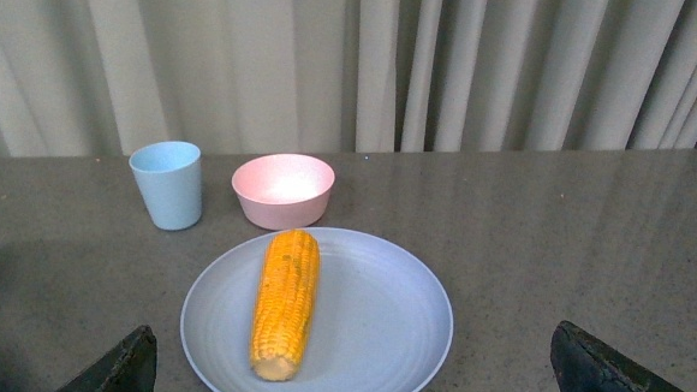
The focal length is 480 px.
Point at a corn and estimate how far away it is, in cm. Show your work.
Pixel: (285, 302)
Edges: (256, 300), (312, 310)
Span in the image = sqrt((312 - 256)**2 + (310 - 300)**2) = 57 px
Real span ~ 4.7 cm
Distance from the camera = focal length * real span / span in the image = 480 * 4.7 / 57 = 39.6 cm
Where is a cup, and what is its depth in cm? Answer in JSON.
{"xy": [167, 184], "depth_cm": 50.8}
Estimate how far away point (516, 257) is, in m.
0.504
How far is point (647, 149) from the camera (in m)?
0.718
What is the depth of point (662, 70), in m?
0.645
